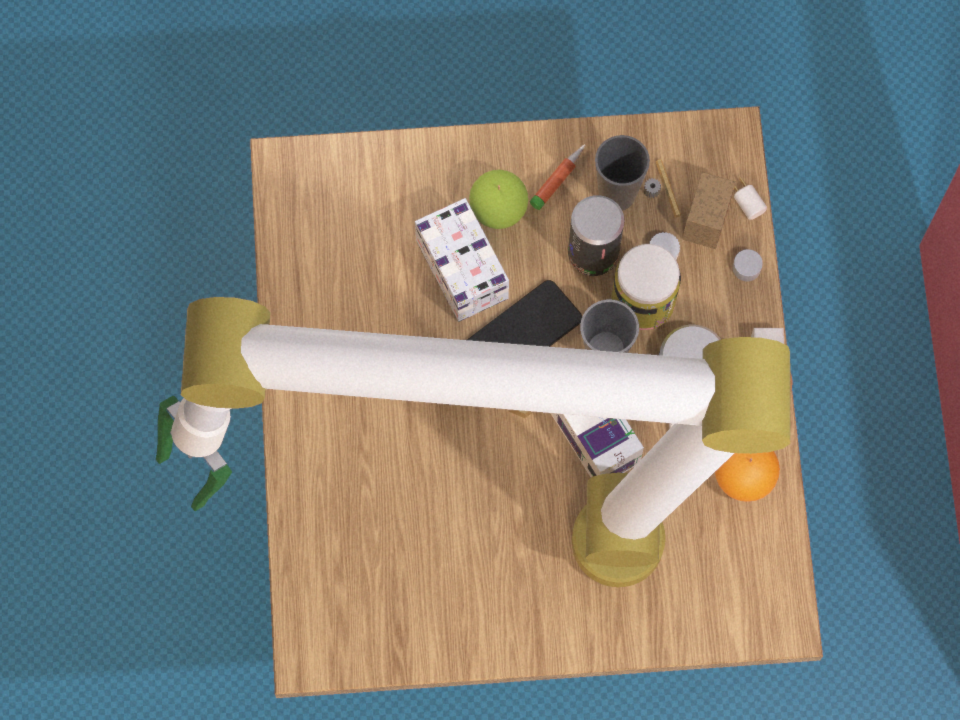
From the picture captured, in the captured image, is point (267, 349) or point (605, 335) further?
point (605, 335)

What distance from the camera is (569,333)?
10.035ft

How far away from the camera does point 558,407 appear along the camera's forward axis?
7.871 feet

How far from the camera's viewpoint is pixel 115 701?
352.0cm

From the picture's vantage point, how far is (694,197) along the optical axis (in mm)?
3041

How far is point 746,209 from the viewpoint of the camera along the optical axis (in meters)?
3.092

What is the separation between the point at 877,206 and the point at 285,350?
1563mm

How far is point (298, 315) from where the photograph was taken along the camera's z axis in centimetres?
306.5

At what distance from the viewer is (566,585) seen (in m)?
2.957

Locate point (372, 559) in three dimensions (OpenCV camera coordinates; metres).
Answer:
(-0.133, 0.247, 2.967)

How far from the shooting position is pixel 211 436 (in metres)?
2.610

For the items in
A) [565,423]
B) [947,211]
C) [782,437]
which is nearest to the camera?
[782,437]

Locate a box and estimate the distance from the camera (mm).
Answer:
(708, 210), 3035 mm

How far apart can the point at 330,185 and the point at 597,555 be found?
2.079 ft

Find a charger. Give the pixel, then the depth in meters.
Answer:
(749, 201), 3.092 meters

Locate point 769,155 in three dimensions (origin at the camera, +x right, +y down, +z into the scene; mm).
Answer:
(458, -323, 3790)

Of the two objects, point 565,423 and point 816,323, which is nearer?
point 565,423

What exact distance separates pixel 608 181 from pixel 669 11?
94.1 cm

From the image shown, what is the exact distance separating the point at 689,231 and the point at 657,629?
51.3cm
